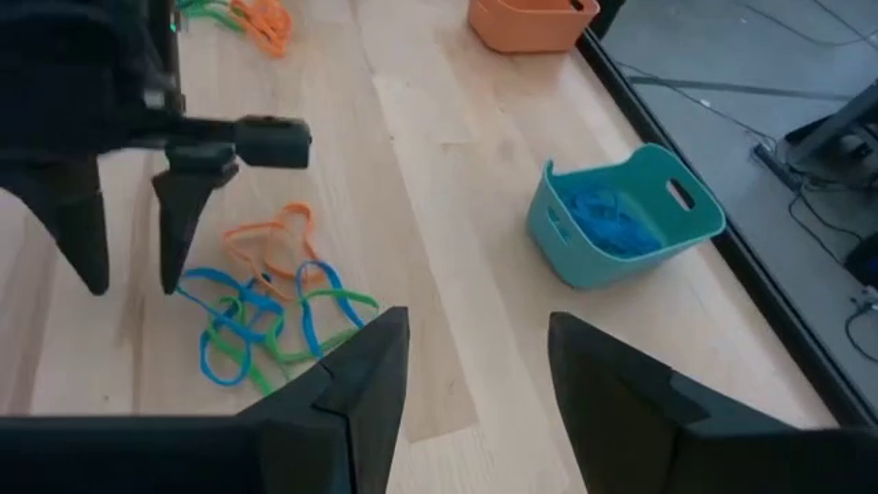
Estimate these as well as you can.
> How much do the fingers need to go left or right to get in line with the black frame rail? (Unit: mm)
313 right
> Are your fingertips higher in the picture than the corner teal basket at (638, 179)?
no
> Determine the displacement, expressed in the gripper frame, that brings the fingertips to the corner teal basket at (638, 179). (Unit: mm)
177 right / 31 down / 326 forward
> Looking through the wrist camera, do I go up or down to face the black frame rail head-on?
down
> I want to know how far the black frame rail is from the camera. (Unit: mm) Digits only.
347
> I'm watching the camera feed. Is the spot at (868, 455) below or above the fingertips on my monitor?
below
